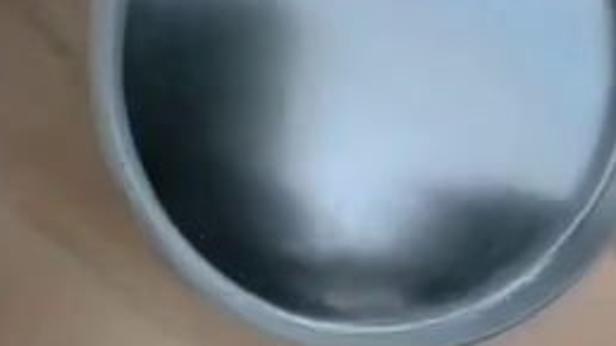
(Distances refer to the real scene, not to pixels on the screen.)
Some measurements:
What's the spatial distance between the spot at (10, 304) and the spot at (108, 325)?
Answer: 0.9 inches
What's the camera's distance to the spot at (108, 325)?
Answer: 7.0 inches
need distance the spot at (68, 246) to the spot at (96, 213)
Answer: 0.4 inches
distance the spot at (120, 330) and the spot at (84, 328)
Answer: 0.3 inches
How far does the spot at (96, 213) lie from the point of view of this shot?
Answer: 6.9 inches
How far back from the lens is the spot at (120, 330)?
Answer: 7.0 inches
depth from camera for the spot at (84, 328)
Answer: 6.9 inches
